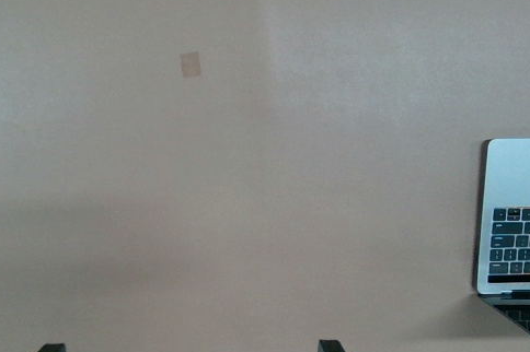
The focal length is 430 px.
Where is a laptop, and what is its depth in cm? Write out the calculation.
Position in the image: (522, 209)
Edge pixels: (521, 139), (521, 326)
Size in the image = 326 - 139 = 187 px
Physical size ≈ 23.4 cm
Distance from the camera = focal length × physical size / size in the image = 430 × 23.4 / 187 = 53.8 cm
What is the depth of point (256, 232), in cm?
56.9
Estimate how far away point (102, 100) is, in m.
0.547
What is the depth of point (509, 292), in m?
0.572
